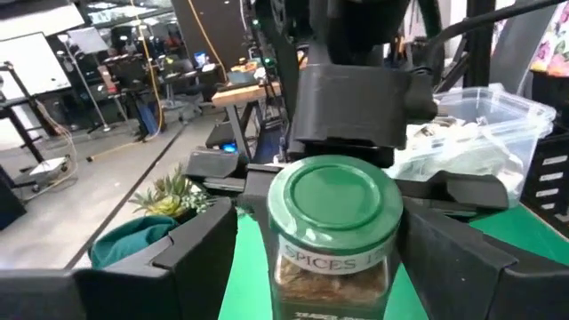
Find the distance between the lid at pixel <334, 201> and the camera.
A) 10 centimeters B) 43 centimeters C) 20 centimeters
A
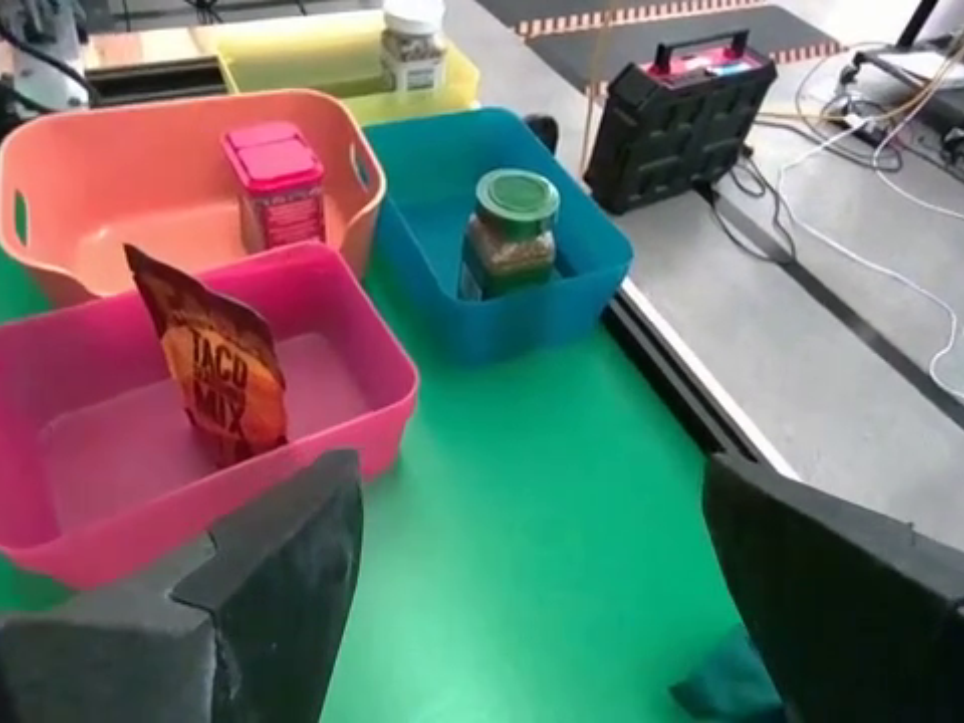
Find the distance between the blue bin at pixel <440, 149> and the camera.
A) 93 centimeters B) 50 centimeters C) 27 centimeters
B
